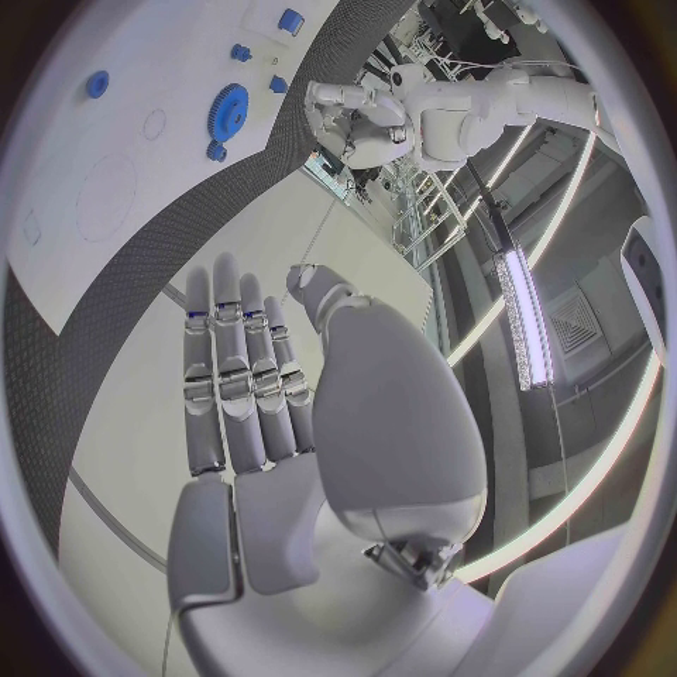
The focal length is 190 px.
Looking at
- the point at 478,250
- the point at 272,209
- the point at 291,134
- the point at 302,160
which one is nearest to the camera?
the point at 291,134

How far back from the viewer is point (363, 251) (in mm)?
1312

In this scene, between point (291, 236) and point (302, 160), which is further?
point (291, 236)

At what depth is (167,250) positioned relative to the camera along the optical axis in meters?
0.206

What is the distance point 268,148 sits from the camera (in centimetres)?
31.4

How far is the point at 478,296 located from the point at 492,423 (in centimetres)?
137.0

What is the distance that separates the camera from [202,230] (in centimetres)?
27.8

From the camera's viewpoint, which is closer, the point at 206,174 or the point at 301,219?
the point at 206,174

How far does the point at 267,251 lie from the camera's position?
1.137m

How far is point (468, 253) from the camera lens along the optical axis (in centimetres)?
249.6

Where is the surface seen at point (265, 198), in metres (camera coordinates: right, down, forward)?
(-0.423, -0.718, 1.054)

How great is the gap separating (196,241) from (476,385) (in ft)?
8.399

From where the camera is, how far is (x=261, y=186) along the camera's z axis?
420 millimetres

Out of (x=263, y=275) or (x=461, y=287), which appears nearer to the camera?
(x=263, y=275)

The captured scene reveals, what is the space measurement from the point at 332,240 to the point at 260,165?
3.158 ft

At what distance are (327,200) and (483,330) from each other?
148.7cm

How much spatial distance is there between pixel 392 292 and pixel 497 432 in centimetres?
162.0

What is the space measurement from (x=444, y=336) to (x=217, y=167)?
8.926 ft

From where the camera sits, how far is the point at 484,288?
82.07 inches

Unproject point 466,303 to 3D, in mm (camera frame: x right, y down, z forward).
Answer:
(1882, -387, 2277)

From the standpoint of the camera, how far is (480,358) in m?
1.921

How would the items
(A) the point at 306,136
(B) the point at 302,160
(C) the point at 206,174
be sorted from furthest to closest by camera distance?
(B) the point at 302,160 → (A) the point at 306,136 → (C) the point at 206,174

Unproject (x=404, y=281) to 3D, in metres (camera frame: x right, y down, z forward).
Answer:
(0.570, -0.361, 1.424)
